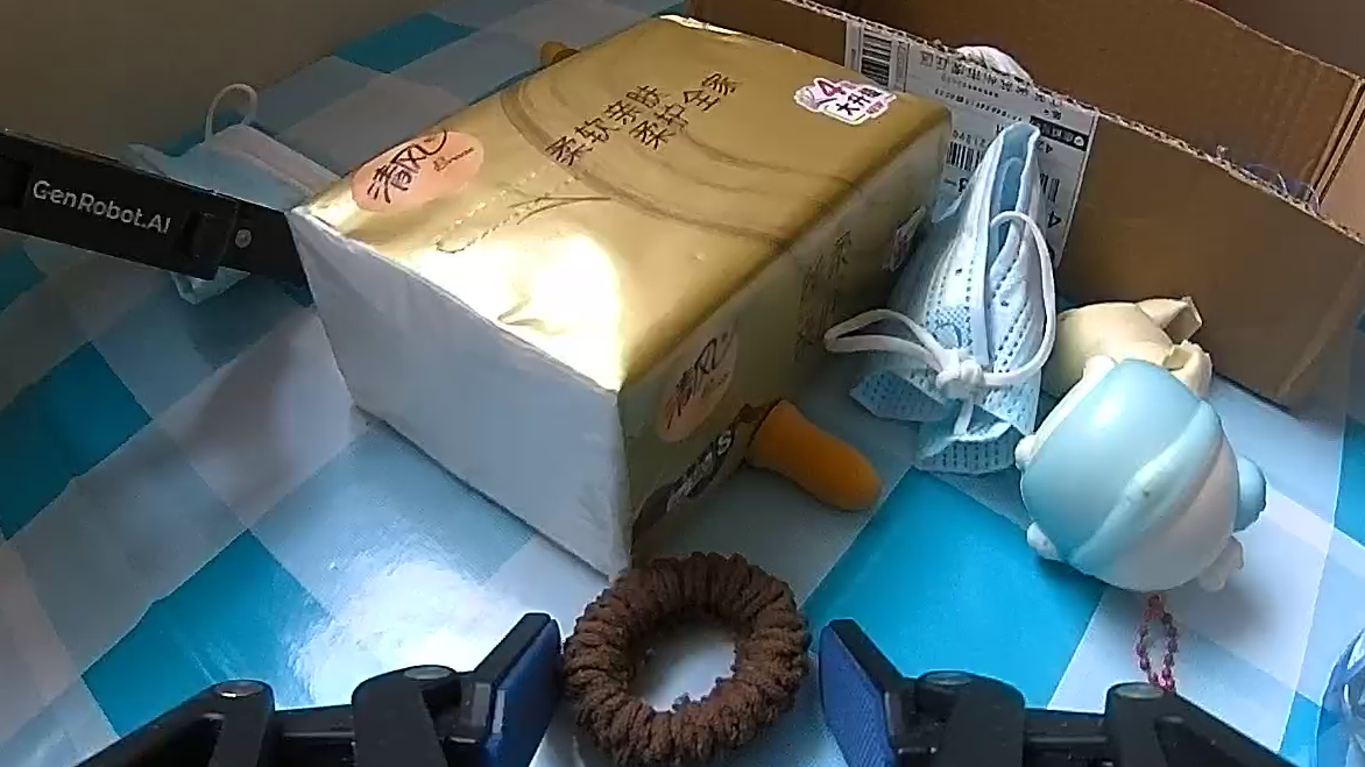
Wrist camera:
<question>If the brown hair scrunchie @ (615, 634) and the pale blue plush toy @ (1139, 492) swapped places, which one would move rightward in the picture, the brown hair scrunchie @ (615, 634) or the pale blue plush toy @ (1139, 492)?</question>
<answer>The brown hair scrunchie</answer>
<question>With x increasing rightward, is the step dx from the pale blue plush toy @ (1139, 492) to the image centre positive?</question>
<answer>No</answer>
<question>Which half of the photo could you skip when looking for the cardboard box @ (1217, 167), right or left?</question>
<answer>Left</answer>
